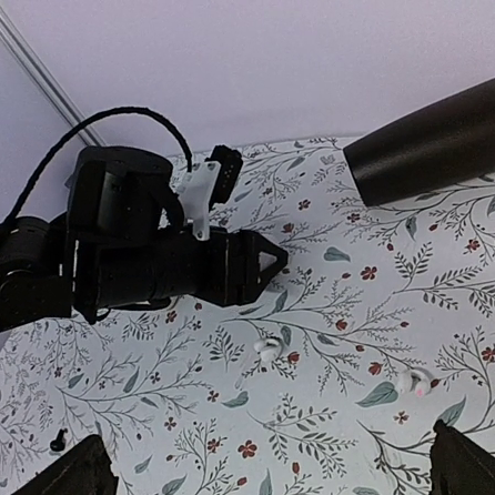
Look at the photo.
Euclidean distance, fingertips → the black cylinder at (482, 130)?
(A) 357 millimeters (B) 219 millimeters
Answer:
A
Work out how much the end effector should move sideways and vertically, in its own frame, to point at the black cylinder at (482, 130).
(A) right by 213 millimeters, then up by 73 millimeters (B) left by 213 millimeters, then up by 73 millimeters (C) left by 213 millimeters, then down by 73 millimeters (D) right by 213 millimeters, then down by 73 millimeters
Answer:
A
